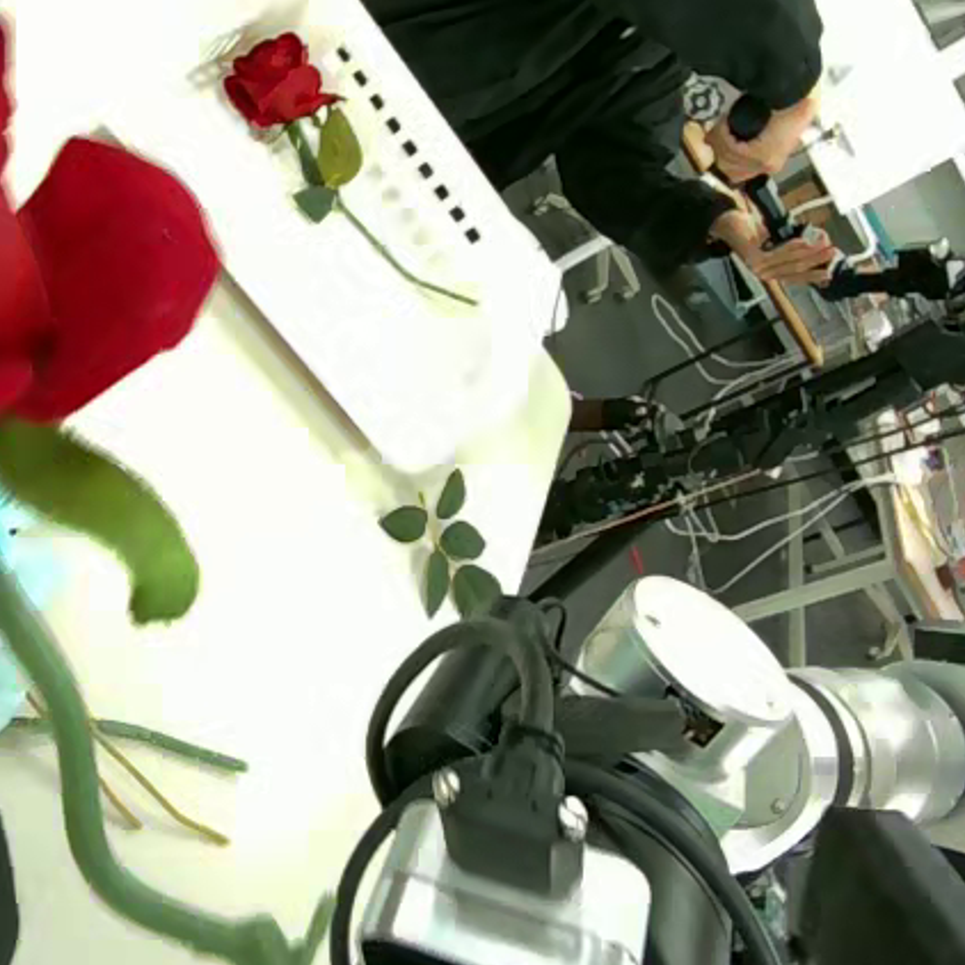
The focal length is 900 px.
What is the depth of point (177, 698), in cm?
47.3
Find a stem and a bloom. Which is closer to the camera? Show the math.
Stem: pixel (344, 211), depth: about 80.4 cm
Bloom: pixel (270, 83), depth: about 71.8 cm
Compare the depths: 71.8 < 80.4
Closer: bloom
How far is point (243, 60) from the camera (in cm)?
71.8
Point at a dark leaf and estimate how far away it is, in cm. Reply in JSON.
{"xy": [405, 524], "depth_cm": 68.5}
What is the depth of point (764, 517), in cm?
374.1
